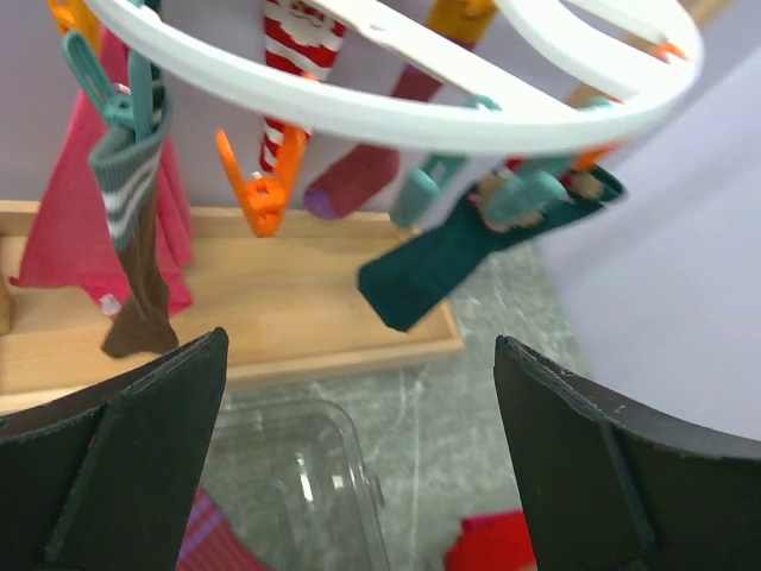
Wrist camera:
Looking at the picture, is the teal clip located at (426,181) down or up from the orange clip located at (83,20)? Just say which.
down

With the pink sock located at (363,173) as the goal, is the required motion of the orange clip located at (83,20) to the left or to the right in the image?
right

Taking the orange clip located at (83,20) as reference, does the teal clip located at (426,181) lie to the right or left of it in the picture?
right

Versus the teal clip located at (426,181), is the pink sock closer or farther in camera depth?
farther

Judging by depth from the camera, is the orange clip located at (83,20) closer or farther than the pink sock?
closer

